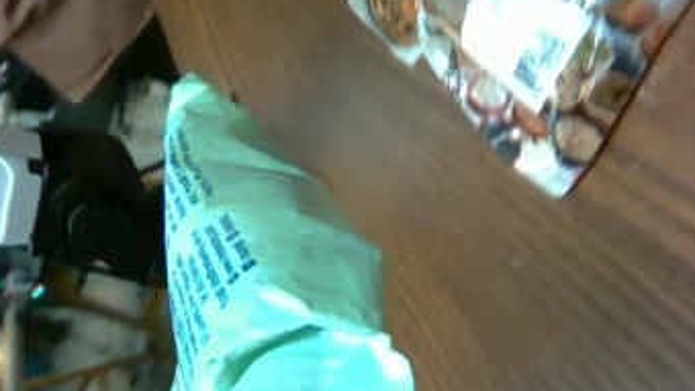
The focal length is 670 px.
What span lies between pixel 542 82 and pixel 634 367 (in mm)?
110

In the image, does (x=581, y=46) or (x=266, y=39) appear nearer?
(x=581, y=46)

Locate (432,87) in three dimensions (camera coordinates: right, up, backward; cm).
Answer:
(4.4, 5.8, -36.7)

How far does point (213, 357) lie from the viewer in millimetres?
63

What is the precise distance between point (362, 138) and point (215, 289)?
34.8 cm

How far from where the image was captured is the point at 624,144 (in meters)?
0.266

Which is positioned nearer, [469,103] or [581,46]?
[581,46]

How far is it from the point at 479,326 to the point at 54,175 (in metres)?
0.244

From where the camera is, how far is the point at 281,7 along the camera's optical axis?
1.803 feet

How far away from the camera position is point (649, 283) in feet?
0.812

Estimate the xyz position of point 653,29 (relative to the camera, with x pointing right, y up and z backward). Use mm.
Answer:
(108, 59, -253)

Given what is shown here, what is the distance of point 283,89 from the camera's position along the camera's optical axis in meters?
0.518

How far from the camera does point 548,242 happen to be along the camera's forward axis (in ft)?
0.935

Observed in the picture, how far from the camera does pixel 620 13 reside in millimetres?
253

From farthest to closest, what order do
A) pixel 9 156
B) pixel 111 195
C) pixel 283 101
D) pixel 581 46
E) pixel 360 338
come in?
pixel 283 101 > pixel 111 195 > pixel 9 156 > pixel 581 46 > pixel 360 338

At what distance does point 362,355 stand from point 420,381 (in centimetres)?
28.2

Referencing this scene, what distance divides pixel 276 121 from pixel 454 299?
243 mm

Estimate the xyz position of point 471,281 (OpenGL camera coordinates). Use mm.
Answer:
(56, -40, -316)

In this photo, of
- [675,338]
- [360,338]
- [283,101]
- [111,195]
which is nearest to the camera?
[360,338]

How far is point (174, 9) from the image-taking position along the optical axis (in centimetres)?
80.8

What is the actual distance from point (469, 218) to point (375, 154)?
9.2 centimetres

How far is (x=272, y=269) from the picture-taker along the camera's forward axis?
2.60 inches
